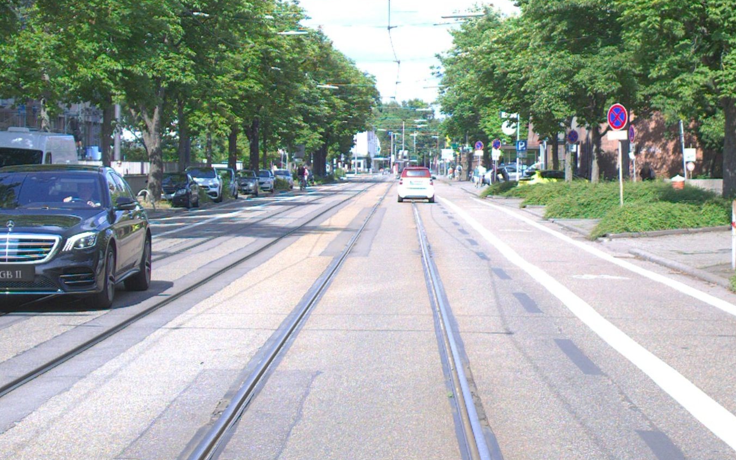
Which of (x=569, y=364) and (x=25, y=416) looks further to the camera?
(x=569, y=364)

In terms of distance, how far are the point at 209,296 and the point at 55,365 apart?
769 centimetres

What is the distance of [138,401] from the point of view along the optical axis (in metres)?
12.0

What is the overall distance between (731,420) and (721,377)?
2267mm

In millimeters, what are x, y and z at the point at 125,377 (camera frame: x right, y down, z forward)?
(-1731, 1043, 13348)

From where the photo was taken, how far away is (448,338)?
16.7 metres

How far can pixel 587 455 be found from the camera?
9.99 m

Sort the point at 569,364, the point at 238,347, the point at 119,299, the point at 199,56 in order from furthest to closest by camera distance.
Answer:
the point at 199,56, the point at 119,299, the point at 238,347, the point at 569,364

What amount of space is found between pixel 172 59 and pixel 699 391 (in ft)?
174

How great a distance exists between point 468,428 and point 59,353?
207 inches

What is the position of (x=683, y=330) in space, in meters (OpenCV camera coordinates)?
(3.03, 0.96, 18.01)

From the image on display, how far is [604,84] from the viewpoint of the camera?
7928cm

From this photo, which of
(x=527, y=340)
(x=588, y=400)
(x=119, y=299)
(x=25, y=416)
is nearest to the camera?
(x=25, y=416)

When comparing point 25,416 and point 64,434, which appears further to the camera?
point 25,416

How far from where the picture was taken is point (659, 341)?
16.7m

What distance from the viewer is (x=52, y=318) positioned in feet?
60.7

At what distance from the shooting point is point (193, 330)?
17295 mm

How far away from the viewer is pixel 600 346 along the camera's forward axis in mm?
16256

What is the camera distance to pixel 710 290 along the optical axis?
24.2 metres

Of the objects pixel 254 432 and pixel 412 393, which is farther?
pixel 412 393

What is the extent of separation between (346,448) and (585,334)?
24.8ft

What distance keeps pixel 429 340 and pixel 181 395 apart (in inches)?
173

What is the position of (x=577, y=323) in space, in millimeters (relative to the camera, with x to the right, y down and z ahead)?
(2095, 925, 18702)
